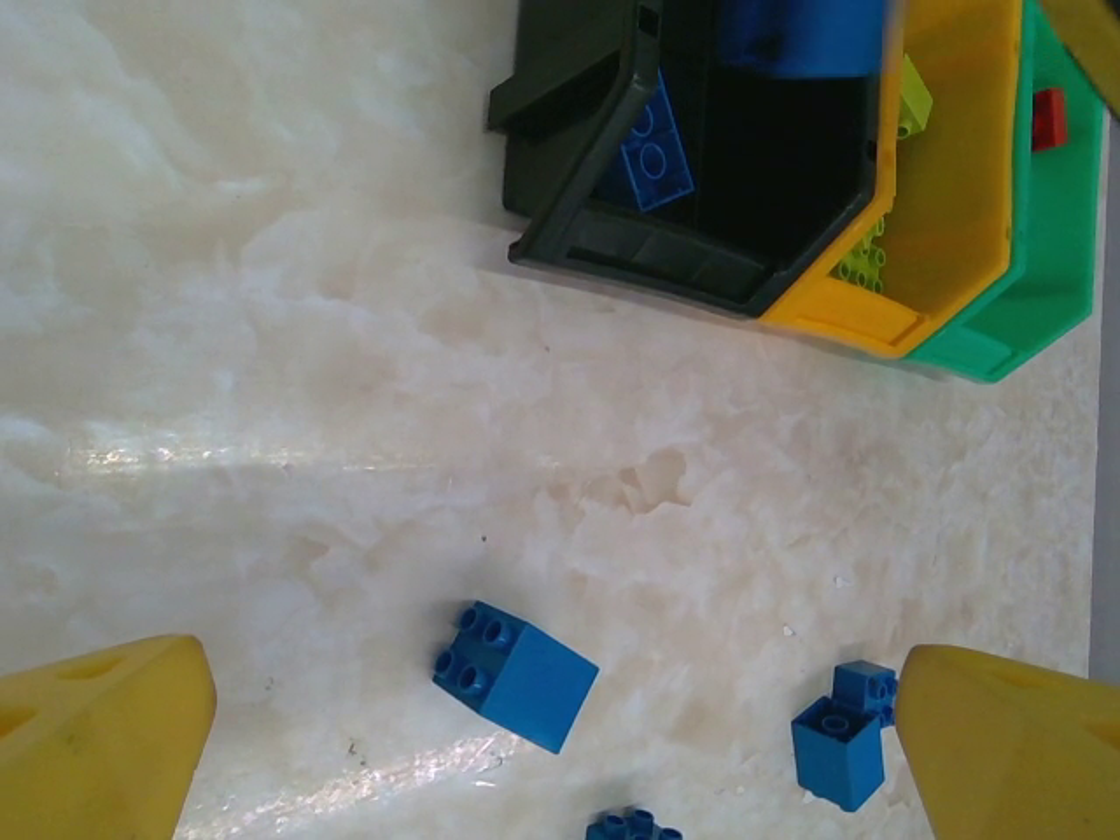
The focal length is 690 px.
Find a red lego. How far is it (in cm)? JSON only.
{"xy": [1047, 119], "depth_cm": 38.6}
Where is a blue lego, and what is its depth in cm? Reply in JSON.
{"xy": [522, 676], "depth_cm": 22.0}
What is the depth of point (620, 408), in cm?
28.4
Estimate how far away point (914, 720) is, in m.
0.090
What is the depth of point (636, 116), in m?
0.188
